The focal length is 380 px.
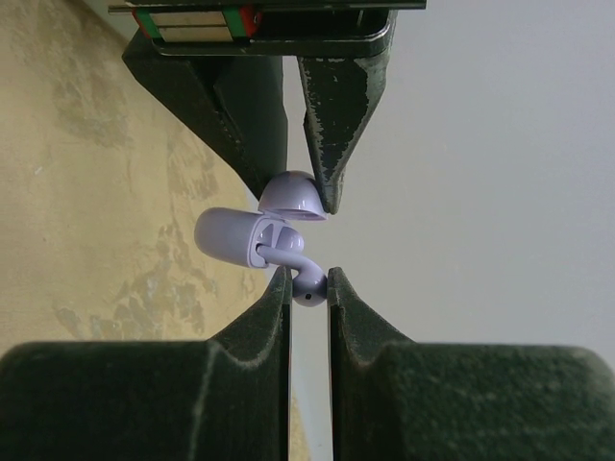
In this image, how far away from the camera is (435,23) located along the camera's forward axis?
1.677ft

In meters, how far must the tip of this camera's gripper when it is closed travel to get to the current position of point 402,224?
0.426

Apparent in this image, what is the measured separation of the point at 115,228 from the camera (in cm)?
34.1

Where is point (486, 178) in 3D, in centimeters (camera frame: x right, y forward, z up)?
(23.6, 51.2, 7.8)

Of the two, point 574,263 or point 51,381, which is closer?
point 51,381

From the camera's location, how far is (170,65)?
9.9cm

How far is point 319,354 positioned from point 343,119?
560mm

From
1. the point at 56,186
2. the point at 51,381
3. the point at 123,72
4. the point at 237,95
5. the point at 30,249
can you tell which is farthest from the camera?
the point at 123,72

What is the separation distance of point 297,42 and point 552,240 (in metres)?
0.523

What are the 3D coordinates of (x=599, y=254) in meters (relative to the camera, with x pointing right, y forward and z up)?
(0.368, 0.481, -0.024)

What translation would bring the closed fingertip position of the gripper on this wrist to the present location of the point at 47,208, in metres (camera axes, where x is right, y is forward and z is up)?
(-0.201, 0.134, 0.036)

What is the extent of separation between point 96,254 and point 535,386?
34.8 cm

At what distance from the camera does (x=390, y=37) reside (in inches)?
3.39

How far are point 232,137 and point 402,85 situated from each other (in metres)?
0.474

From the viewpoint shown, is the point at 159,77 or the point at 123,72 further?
the point at 123,72

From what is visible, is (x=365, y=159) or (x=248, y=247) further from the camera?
(x=365, y=159)

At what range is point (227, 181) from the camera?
546mm

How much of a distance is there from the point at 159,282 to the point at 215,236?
0.273m

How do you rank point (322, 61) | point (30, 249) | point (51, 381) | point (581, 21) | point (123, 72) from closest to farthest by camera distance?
point (51, 381)
point (322, 61)
point (30, 249)
point (123, 72)
point (581, 21)

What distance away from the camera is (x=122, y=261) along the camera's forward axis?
0.340 m

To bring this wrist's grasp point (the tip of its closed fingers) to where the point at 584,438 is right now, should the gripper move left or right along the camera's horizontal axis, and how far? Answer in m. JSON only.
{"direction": "right", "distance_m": 0.023}

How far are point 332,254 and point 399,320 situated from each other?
0.143m

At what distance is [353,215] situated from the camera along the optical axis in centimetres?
57.5

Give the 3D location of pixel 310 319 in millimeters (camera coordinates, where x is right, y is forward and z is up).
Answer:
(-5, 614, -136)

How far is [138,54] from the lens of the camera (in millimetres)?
100

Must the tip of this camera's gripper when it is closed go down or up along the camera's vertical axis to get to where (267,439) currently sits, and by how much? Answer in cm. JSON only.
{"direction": "down", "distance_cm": 2.3}

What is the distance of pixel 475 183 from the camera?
0.518 m
